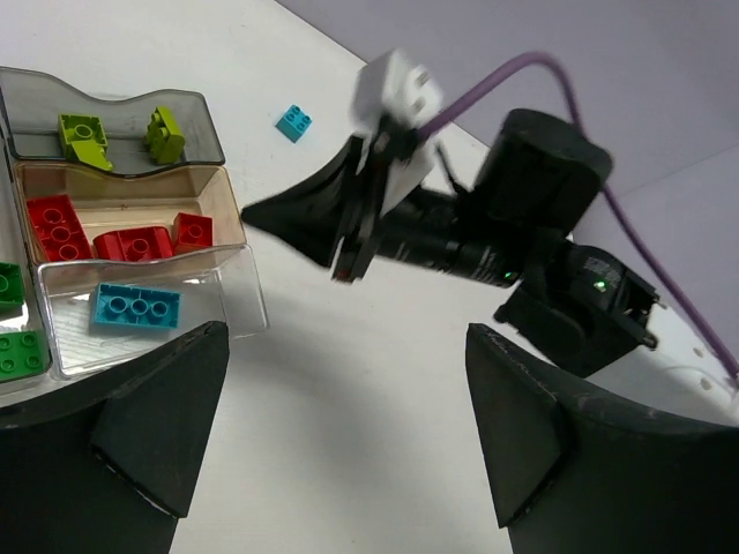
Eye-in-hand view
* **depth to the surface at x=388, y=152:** 23.6 centimeters
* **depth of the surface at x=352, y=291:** 54.9 centimeters
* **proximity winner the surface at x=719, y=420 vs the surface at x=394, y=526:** The surface at x=719, y=420
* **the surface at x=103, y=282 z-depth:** 37.5 centimeters
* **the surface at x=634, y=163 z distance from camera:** 88.7 centimeters
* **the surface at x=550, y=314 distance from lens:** 28.2 centimeters
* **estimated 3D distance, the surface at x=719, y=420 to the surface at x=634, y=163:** 76.3 centimeters
